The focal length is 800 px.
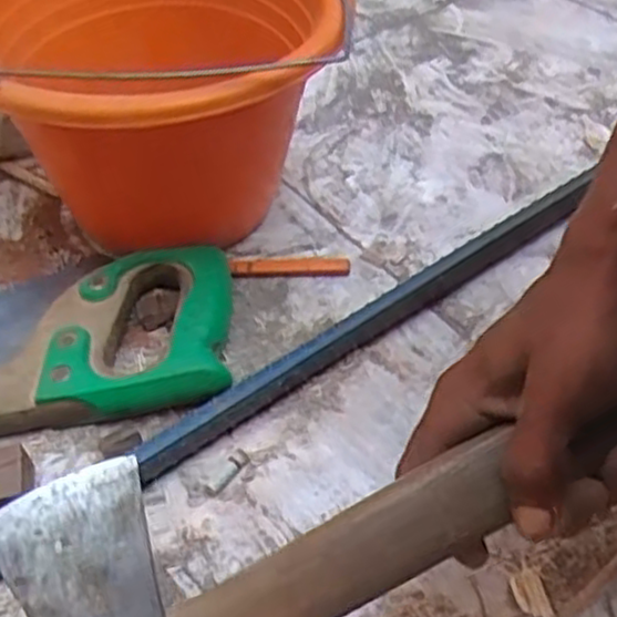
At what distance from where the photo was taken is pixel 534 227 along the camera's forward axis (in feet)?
1.806

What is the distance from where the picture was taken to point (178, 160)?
47.4cm

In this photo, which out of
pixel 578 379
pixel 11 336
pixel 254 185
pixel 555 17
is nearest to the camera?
pixel 578 379

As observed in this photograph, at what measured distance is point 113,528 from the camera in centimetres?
31.0

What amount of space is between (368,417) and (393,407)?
1.7cm

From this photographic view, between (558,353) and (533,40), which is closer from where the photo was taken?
(558,353)

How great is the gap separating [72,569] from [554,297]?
8.78 inches

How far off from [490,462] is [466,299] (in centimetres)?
21.3

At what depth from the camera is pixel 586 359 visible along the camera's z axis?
1.034 feet

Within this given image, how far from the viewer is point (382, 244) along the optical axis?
0.561 meters

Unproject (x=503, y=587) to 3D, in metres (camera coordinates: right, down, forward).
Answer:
(0.095, 0.136, 0.397)

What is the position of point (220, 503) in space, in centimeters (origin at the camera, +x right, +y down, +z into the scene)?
(-4.7, 10.5, 42.7)

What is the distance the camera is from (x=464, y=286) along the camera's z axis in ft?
1.755

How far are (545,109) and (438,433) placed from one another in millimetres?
411

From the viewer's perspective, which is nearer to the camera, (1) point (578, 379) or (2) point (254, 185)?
(1) point (578, 379)

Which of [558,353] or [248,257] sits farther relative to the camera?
[248,257]

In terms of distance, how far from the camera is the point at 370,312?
1.606ft

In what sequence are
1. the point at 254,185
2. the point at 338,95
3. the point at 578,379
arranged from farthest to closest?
the point at 338,95
the point at 254,185
the point at 578,379

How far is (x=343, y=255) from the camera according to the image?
0.550 metres

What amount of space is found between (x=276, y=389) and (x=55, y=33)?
29.8 centimetres

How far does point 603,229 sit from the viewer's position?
34.4cm

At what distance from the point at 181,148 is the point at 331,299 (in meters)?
0.141

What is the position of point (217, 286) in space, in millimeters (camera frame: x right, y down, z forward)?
(-57, -14, 494)
